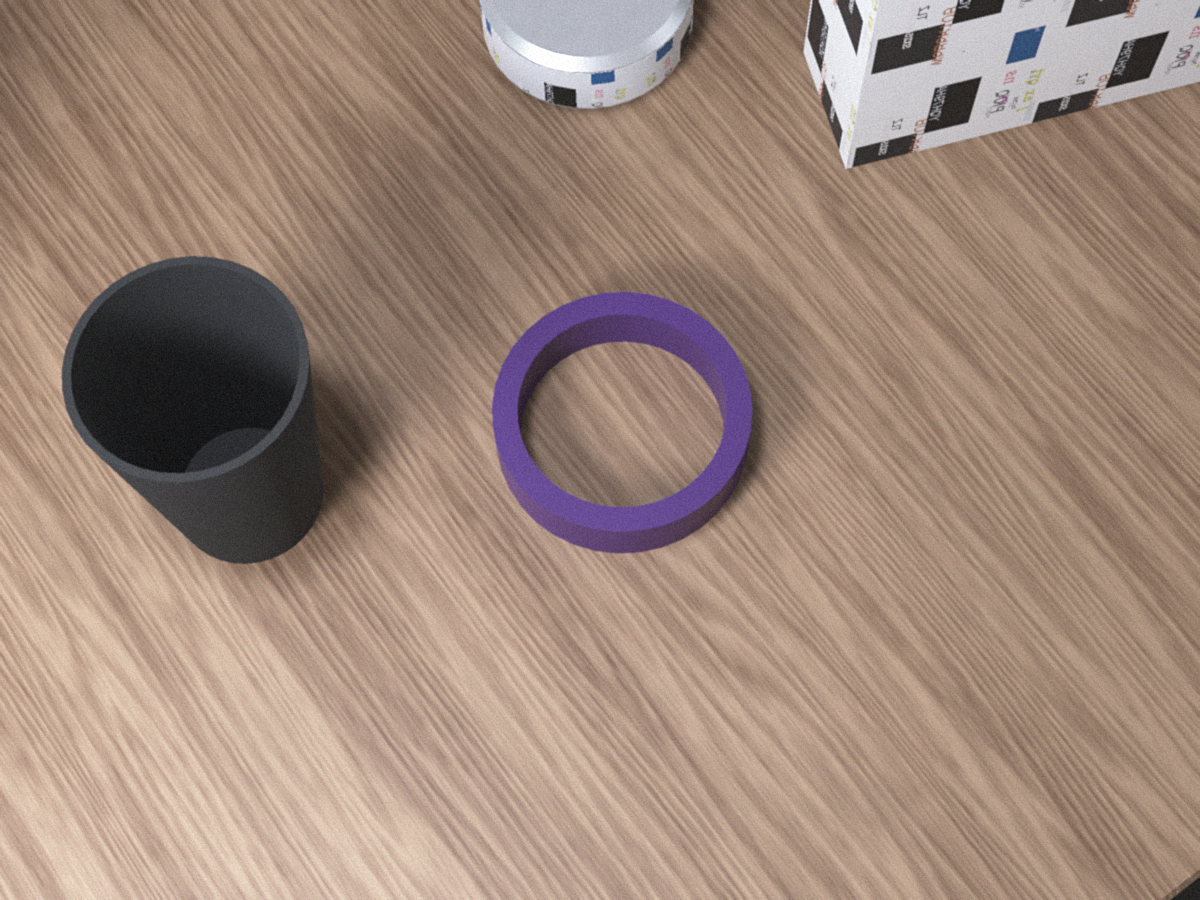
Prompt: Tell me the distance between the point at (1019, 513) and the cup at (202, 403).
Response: 30.0 centimetres

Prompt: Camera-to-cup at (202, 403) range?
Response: 72.8 centimetres

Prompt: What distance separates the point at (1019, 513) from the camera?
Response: 73.9 centimetres

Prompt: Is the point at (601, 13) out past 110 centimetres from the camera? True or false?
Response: false

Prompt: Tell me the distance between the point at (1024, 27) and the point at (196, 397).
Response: 32.7 centimetres

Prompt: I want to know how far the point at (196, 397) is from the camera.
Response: 72.3 centimetres

